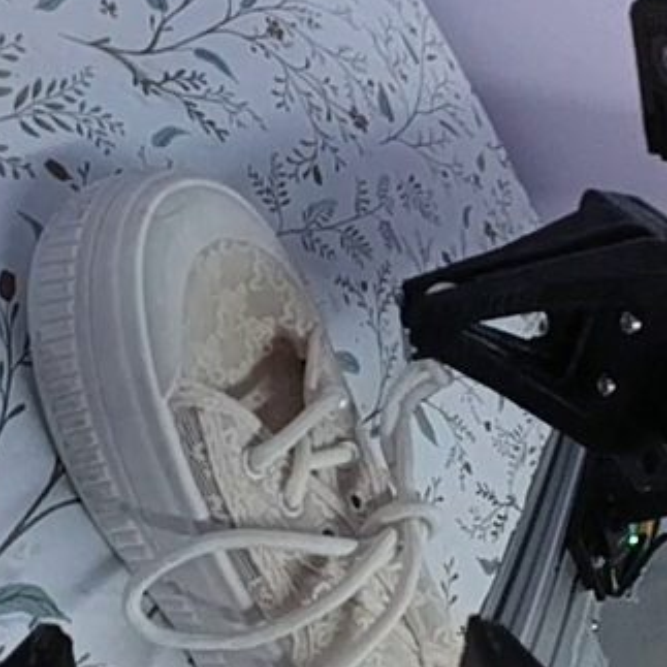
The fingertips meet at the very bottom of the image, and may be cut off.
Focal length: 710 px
Input: Is the sneaker at x=224, y=465 sitting left or right of the fingertips?
Output: Left.
Input: How far to go forward till I'm level with the sneaker at x=224, y=465?
Output: 7.7 centimetres.
